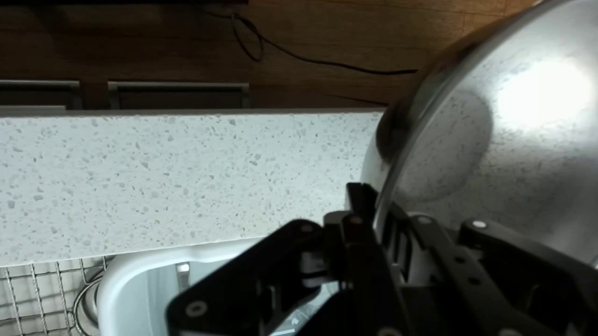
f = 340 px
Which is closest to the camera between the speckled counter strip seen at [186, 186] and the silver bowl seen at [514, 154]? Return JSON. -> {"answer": "silver bowl"}
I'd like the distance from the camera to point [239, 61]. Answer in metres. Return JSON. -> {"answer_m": 1.077}
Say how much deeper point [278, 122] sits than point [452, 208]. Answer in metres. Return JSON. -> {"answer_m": 0.034}
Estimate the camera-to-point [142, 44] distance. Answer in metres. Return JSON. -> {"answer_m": 0.998}
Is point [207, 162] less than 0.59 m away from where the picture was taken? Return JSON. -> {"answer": true}
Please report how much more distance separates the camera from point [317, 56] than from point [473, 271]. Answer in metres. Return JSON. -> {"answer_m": 1.044}
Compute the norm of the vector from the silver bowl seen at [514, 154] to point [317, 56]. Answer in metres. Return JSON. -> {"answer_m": 0.997}
